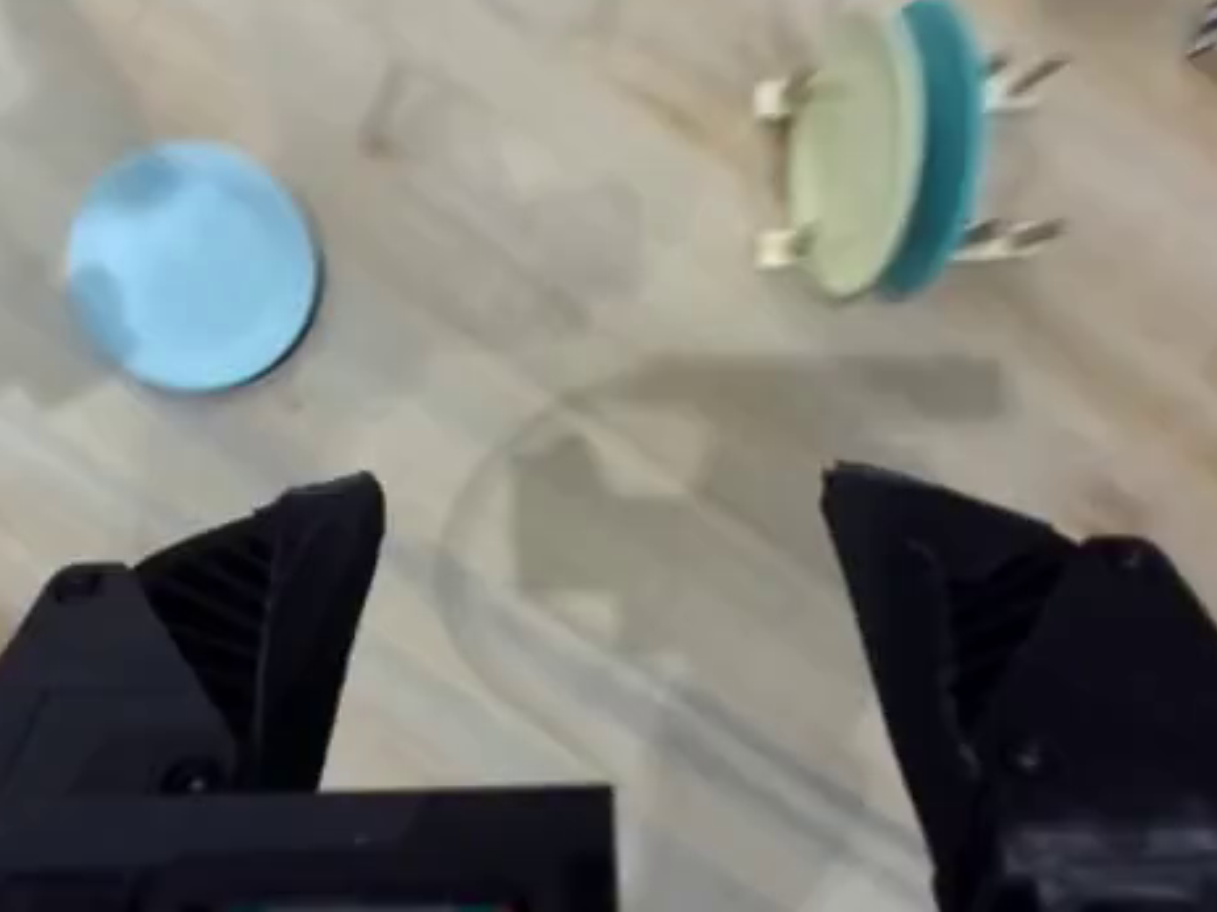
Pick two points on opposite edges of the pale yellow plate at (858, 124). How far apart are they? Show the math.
Physical size ≈ 11.1 cm
Opposite edges: (829, 293), (878, 16)
Size in the image = √((878 − 829)² + (293 − 16)²) = 281 px
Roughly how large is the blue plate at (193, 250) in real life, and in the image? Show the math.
Physical size ≈ 11.7 cm
Opposite edges: (134, 155), (247, 381)
Size in the image = √((247 − 134)² + (381 − 155)²) = 253 px
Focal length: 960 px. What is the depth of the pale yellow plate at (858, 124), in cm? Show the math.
Depth = focal length × physical size ÷ size in the image = 960 × 11.1 ÷ 281 = 37.9 cm
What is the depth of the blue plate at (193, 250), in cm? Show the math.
Depth = focal length × physical size ÷ size in the image = 960 × 11.7 ÷ 253 = 44.4 cm
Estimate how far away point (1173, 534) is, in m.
0.46
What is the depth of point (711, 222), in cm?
45.1
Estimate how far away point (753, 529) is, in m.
0.46
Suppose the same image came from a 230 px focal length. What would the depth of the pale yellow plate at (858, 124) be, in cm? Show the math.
Depth = focal length × physical size ÷ size in the image = 230 × 11.1 ÷ 281 = 9.1 cm
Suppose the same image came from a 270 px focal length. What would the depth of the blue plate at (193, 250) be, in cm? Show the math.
Depth = focal length × physical size ÷ size in the image = 270 × 11.7 ÷ 253 = 12.5 cm
